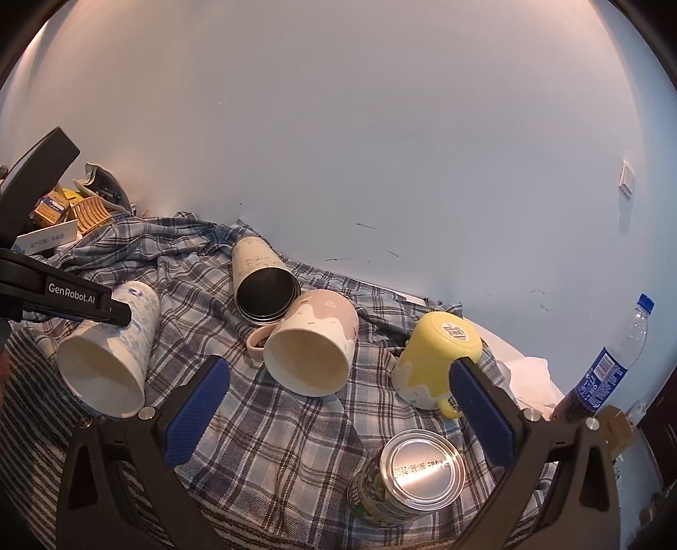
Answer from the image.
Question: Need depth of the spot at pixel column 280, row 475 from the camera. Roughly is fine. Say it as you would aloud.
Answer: Sixteen centimetres

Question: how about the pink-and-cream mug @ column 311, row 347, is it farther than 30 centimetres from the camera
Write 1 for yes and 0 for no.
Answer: 0

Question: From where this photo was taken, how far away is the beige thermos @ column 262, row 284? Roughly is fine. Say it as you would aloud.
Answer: Thirty-five centimetres

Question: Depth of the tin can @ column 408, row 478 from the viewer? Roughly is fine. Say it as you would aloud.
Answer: Twelve centimetres

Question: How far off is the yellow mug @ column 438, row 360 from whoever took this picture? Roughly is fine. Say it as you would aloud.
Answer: Twenty-four centimetres

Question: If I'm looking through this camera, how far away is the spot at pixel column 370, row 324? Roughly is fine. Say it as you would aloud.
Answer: Thirty-eight centimetres

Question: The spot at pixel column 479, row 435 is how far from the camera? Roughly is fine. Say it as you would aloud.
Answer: Seven centimetres

